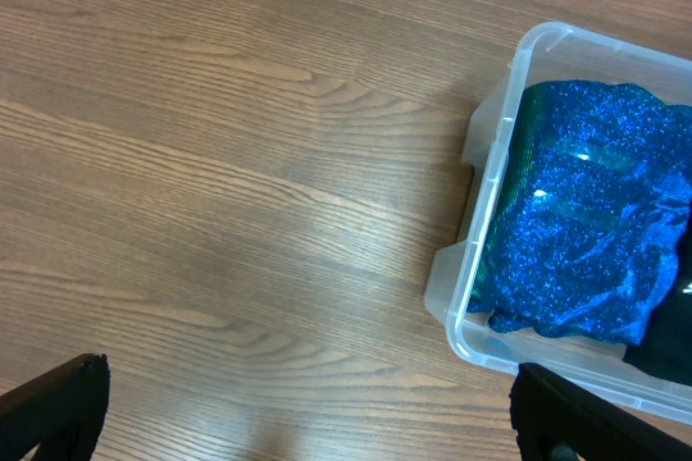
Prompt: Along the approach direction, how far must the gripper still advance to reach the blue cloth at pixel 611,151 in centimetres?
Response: 25 centimetres

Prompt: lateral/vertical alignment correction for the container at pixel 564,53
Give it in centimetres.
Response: right 21 centimetres / up 6 centimetres

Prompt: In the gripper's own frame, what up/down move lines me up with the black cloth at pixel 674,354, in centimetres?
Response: down 17 centimetres

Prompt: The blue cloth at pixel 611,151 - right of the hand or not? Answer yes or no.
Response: yes

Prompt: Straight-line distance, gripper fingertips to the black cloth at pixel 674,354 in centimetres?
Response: 40 centimetres

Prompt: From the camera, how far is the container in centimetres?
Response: 34 centimetres

